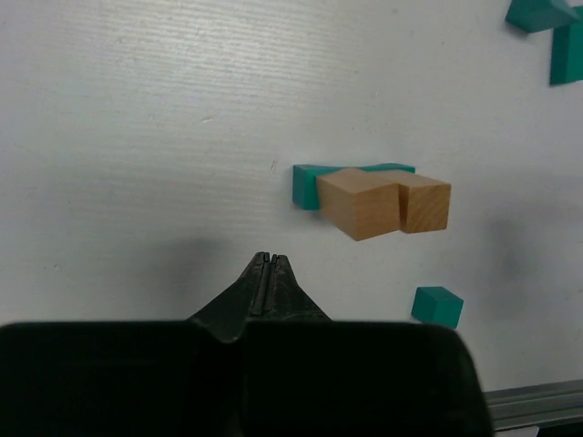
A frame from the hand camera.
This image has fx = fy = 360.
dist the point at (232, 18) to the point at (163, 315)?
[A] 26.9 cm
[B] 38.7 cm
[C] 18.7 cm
[C]
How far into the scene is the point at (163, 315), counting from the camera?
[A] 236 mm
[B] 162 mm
[A]
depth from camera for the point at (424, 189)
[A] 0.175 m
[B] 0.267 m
[A]
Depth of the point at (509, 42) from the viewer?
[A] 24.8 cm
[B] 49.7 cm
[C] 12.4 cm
[A]
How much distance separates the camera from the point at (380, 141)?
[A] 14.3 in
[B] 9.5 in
[B]
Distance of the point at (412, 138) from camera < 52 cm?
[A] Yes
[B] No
[A]
